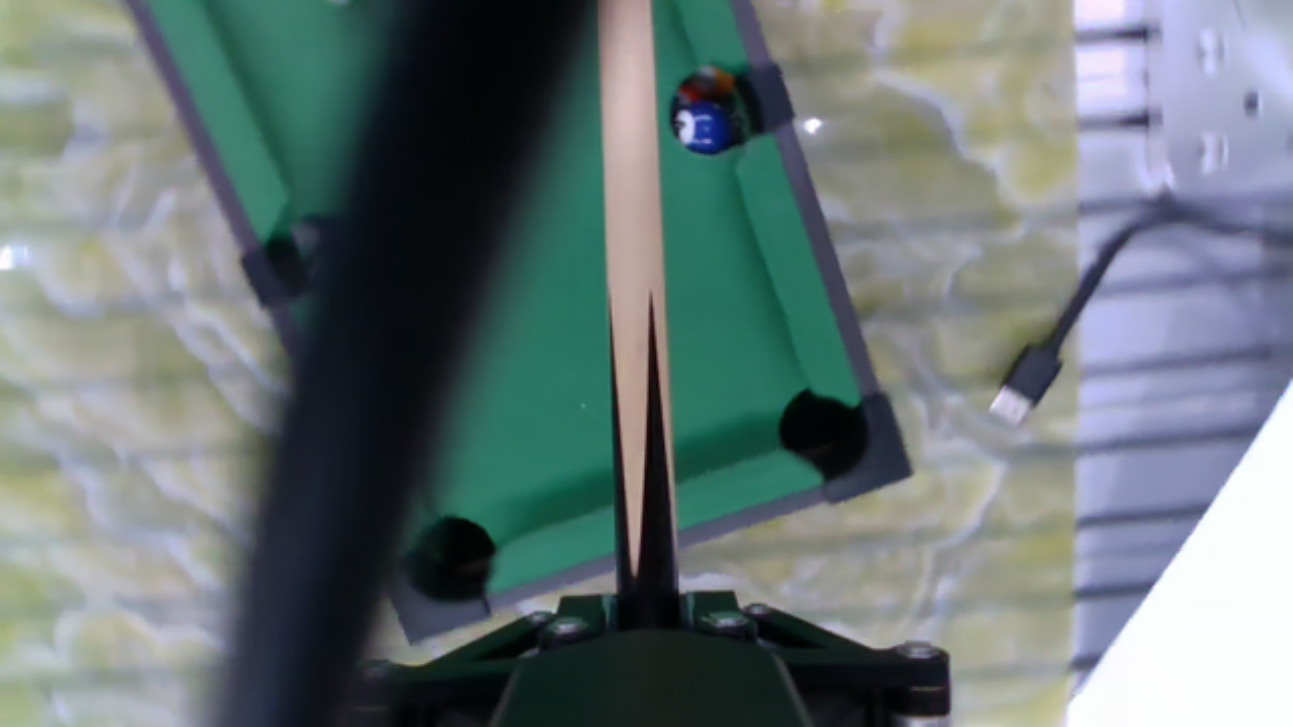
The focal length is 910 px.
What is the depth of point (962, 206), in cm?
45.5
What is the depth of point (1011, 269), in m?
0.46
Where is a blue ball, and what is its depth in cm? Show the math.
Position in the image: (702, 122)
Edges: (675, 128), (734, 128)
Size in the image = 734 − 675 = 59 px
Actual size ≈ 2.6 cm
Distance = focal length × actual size / size in the image = 910 × 2.6 / 59 = 40.1 cm
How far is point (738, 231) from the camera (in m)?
0.40
